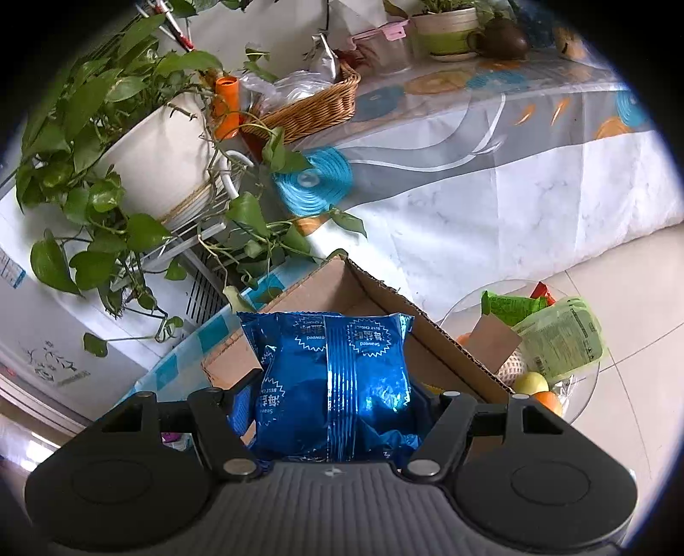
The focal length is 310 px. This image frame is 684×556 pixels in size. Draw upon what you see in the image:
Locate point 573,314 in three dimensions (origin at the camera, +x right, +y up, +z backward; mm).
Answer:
(343, -31, -356)

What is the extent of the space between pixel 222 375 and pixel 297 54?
625 mm

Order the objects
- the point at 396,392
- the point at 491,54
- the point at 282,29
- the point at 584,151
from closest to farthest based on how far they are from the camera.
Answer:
the point at 396,392, the point at 584,151, the point at 491,54, the point at 282,29

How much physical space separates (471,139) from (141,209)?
1.436 ft

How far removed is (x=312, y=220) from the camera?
439mm

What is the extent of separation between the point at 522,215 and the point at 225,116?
19.45 inches

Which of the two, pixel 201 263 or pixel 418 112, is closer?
pixel 418 112

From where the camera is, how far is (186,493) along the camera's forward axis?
0.145 ft

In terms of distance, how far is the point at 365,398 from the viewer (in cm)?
10.9

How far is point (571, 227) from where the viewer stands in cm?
47.0

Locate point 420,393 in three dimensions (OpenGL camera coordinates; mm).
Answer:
(32, -36, -108)

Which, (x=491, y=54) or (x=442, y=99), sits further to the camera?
(x=491, y=54)

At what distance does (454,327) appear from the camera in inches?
22.86

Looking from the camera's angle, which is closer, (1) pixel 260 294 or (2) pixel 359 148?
(2) pixel 359 148

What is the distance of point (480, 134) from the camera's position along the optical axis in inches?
14.07

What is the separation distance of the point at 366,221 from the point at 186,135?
28.1 centimetres

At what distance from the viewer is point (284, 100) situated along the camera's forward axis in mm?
389

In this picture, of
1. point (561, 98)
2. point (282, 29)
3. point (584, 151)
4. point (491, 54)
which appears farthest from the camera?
point (282, 29)

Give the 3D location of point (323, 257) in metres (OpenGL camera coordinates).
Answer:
(-0.012, 0.052, -0.465)

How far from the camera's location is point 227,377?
0.32 meters

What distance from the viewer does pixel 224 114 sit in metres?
0.38

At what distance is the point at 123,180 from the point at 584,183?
0.69 meters

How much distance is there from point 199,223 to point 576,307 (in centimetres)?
51.3
